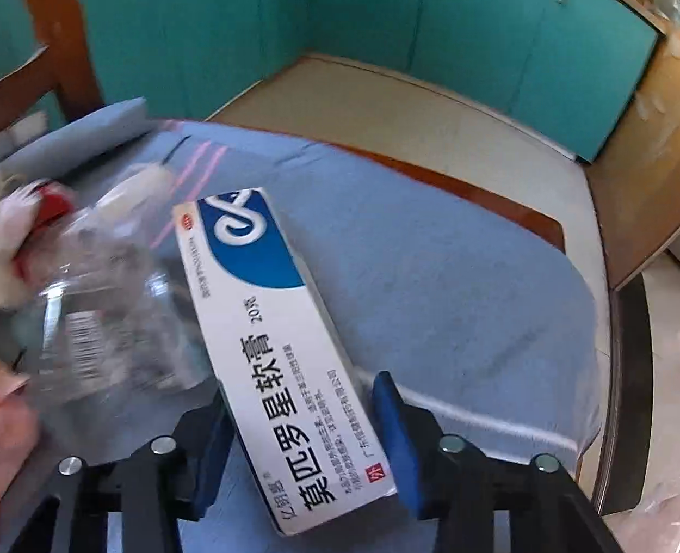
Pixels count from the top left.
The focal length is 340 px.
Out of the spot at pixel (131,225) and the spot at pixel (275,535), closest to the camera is the spot at pixel (275,535).
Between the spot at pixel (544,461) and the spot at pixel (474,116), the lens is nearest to the spot at pixel (544,461).
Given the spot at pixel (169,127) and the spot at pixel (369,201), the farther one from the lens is the spot at pixel (169,127).
